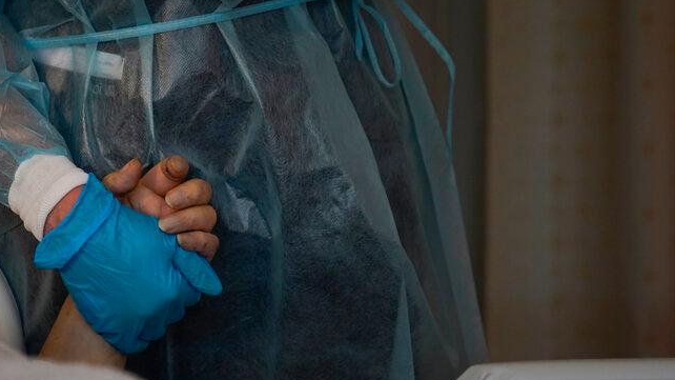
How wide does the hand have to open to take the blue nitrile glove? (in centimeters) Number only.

9.9

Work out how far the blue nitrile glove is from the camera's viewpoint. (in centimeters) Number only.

119.1

